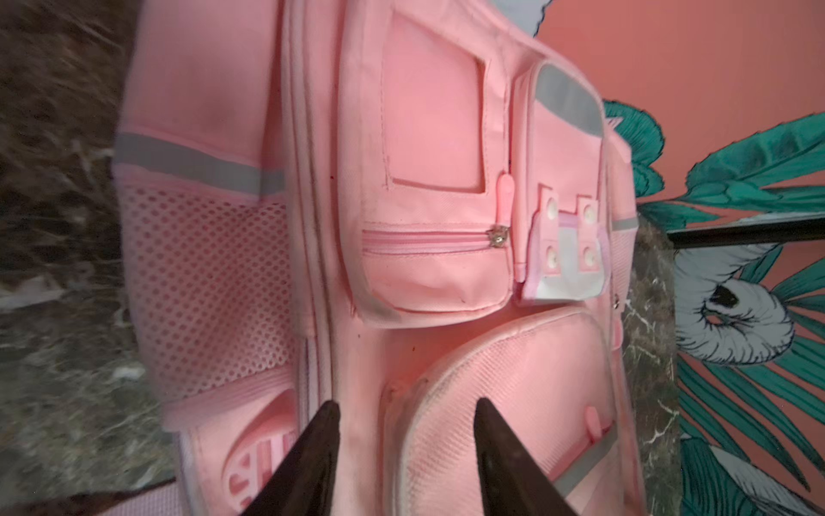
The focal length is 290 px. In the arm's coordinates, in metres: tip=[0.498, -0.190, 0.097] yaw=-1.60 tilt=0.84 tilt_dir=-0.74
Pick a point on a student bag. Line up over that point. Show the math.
Student bag: pixel (424, 179)
Where the gripper would land: (366, 395)
Error right in the image: about 0.032 m
Error up in the image: about 0.089 m
Image right, in the arm's axes = (cos(yaw), sin(yaw)) = (cos(-1.60), sin(-1.60)) = (-0.029, -1.000)
Image up, in the arm's axes = (-sin(yaw), cos(yaw)) = (1.000, -0.029)
Move = error right * image right + error up * image up = 0.032 * (-0.029, -1.000) + 0.089 * (1.000, -0.029) = (0.088, -0.035) m
New position = tip + move = (0.498, -0.190) + (0.088, -0.035) = (0.586, -0.225) m
Length of the move = sqrt(0.088^2 + (-0.035)^2) = 0.095 m
Lined up before the move (within 0.02 m)? 0.095 >= 0.02, so no
